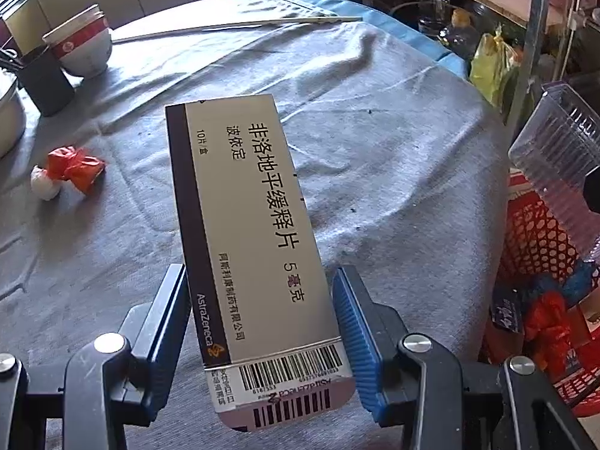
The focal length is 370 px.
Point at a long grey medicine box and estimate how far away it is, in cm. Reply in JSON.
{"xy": [253, 223], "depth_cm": 12.1}
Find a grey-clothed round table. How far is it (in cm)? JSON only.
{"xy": [379, 103], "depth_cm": 37.4}
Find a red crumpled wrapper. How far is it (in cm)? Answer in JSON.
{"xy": [77, 166], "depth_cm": 36.8}
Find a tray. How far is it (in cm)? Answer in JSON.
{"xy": [566, 163], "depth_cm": 11.4}
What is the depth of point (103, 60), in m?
0.576
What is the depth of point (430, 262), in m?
0.242
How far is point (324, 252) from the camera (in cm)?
26.9
